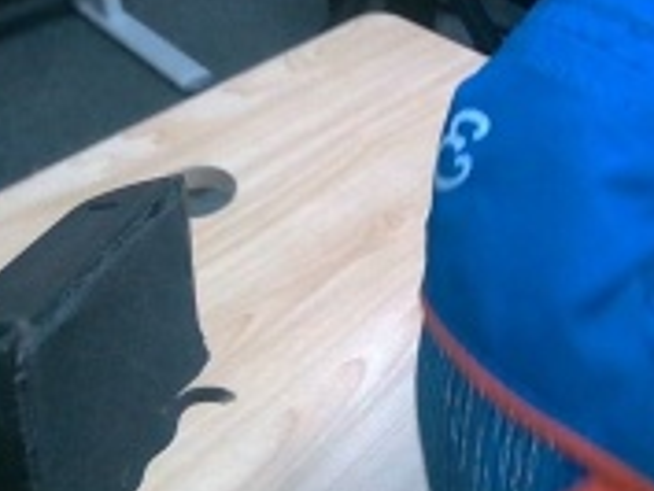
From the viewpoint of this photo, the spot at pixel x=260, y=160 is fifty-three centimetres away.
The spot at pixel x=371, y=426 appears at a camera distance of thirty-eight centimetres.
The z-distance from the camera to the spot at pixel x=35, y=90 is one hundred seventy-one centimetres.
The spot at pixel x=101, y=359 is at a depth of eight centimetres.
